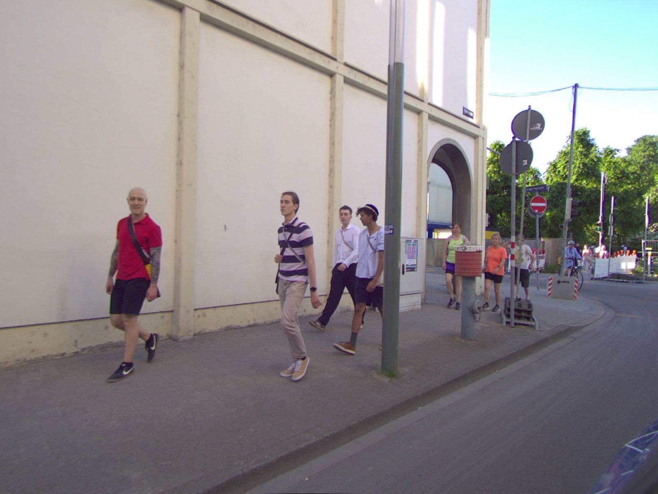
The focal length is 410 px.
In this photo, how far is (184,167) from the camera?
5083mm

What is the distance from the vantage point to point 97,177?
4466 mm

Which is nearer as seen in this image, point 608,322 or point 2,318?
point 2,318

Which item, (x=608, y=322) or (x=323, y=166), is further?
(x=608, y=322)

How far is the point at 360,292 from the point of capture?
520 cm

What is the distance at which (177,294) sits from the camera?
5.11 meters

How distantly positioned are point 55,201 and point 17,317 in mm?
1185

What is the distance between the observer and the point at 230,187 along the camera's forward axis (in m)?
5.71

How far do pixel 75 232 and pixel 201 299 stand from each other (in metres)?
1.72

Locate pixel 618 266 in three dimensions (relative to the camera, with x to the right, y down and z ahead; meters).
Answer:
(15.82, 1.03, 23.12)

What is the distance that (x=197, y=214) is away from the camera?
5.35 meters

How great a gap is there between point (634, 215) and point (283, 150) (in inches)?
1585

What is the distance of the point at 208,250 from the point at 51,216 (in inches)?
74.2

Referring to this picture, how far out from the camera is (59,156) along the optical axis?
13.7 ft

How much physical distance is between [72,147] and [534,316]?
7.87 m

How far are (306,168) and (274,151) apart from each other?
0.69 m

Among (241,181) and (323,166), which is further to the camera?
(323,166)

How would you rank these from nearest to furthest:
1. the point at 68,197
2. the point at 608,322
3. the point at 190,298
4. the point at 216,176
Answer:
the point at 68,197
the point at 190,298
the point at 216,176
the point at 608,322

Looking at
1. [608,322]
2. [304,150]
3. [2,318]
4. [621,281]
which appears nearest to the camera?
[2,318]

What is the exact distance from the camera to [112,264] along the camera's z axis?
4.14 metres

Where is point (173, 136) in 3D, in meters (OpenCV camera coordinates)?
(-1.98, -1.35, 5.08)

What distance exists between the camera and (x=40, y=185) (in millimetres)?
4073

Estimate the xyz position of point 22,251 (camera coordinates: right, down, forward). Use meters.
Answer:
(-3.09, 0.04, 3.96)
